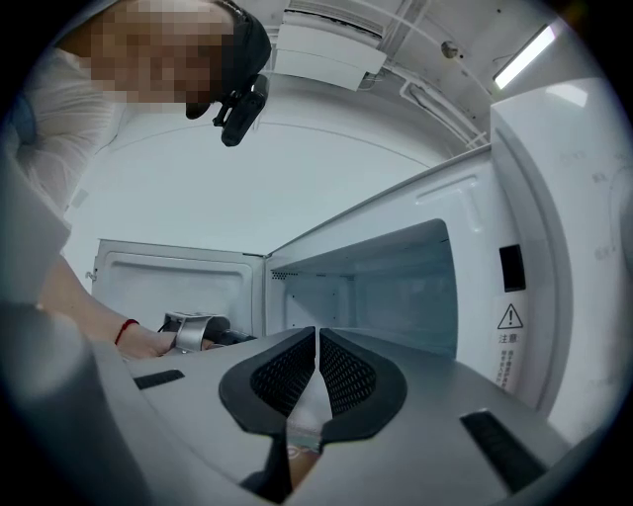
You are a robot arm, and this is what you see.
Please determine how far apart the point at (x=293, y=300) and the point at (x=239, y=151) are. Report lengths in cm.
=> Roughly 101.4 cm in a straight line.
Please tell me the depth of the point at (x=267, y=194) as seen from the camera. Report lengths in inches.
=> Roughly 30.9 in.
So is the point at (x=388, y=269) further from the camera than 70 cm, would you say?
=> No.
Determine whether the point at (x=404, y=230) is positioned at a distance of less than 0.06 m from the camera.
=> No.
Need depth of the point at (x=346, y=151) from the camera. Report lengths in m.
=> Close to 1.014 m.
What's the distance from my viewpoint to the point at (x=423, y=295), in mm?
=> Roughly 281 mm.
